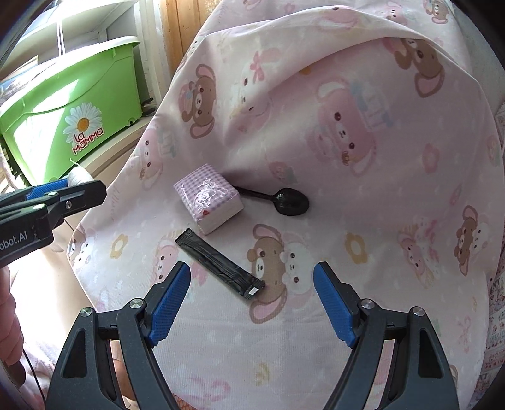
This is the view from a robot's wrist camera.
Which lies at the greater depth: the pink checked tissue pack or the pink bear-print cloth? Reply in plain English.
The pink checked tissue pack is more distant.
Which lies at the greater depth: the black sachet or the black plastic spoon? Reply in plain English.
Probably the black plastic spoon.
2.9 in wide hole, the pink checked tissue pack pass or not
Write 1 for yes and 0 for no.
1
Does the width of the black sachet exceed 0.3 in? Write 1 for yes and 0 for no.
1
How far would I have to move to get from the black sachet @ (221, 263) to the pink checked tissue pack @ (208, 198) in a straight line? Reply in plain English.
Close to 2.6 in.
